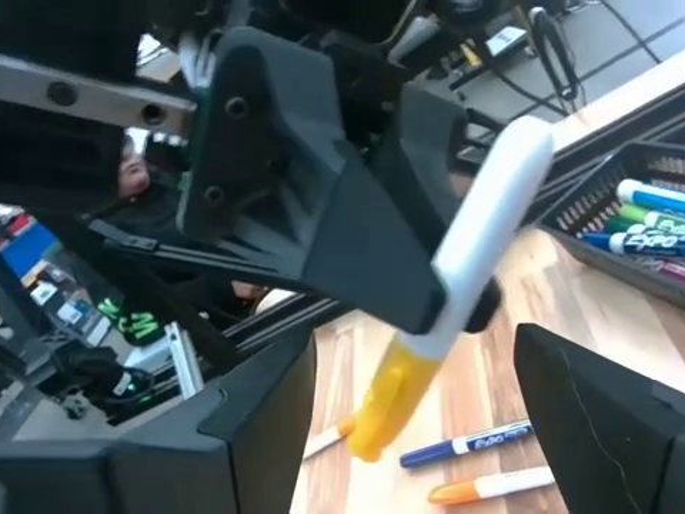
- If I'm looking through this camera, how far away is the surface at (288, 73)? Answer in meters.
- The depth is 0.115 meters.
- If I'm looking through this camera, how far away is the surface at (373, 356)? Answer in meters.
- The depth is 0.479 meters.
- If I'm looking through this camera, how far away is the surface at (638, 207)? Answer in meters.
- The depth is 0.361 meters.
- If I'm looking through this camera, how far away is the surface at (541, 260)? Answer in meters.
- The depth is 0.421 meters.
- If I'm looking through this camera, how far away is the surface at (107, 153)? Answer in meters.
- The depth is 0.133 meters.
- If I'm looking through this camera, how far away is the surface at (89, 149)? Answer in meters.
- The depth is 0.131 meters.
